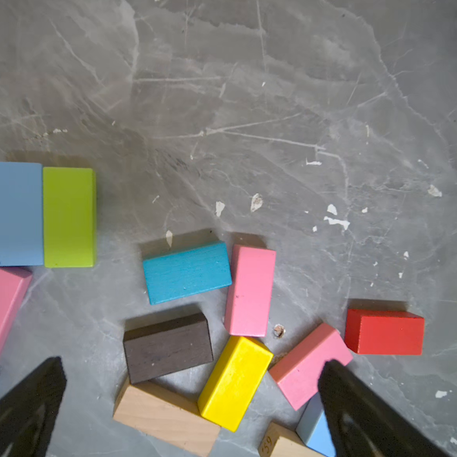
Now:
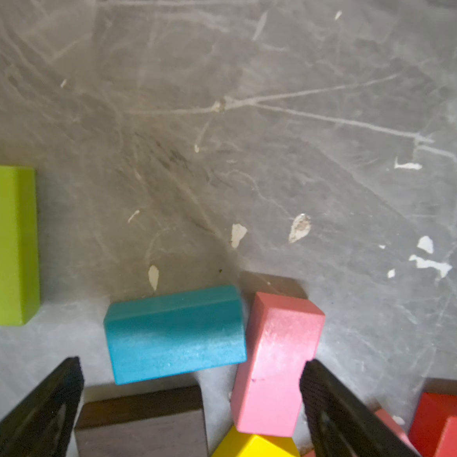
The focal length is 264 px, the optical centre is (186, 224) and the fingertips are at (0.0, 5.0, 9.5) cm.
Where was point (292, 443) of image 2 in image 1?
[266, 344]
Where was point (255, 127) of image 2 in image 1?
[224, 144]
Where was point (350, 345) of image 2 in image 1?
[297, 278]
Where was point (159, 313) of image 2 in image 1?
[175, 254]
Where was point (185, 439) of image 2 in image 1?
[197, 343]
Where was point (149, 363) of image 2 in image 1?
[171, 287]
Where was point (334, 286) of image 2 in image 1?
[281, 238]
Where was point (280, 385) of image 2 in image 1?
[254, 299]
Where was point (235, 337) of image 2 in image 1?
[223, 268]
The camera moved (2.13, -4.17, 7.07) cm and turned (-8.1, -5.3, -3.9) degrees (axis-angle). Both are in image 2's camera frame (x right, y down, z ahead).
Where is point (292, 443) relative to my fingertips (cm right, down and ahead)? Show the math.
Match in image 1: (266, 344)
Lens distortion: small
With the camera's turn undone = (266, 344) rotated by (8.1, 5.3, 3.9) degrees = (281, 310)
Parallax in y = 310 - 443 = -133 px
Pixels from centre = 310 - 224 = 86 px
Depth = (focal length * move down - pixels from centre * move ahead) / parallax = (264 * (-4.17) - 86 * 7.07) / (-133) = (-1100.88 - 608.02) / (-133) = -1708.9 / (-133) = 12.8 cm
Right of the camera ≈ 5.2 cm
Down from the camera ≈ 9.9 cm
Offset = (right, down, depth) - fingertips = (5.2, 9.9, 12.8) - (0.0, 5.0, 9.5) = (5.2, 4.9, 3.3) cm
Between the fingers? no
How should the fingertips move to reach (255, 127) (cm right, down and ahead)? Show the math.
Match in image 1: (224, 144)
Lens distortion: small, but non-square pixels can throw off triangulation
Depth by eye ≈ 11.6 cm
Right of the camera ≈ 3.0 cm
Down from the camera ≈ -4.0 cm
Offset = (right, down, depth) - fingertips = (3.0, -4.0, 11.6) - (0.0, 5.0, 9.5) = (3.0, -9.0, 2.1) cm
Between the fingers? no
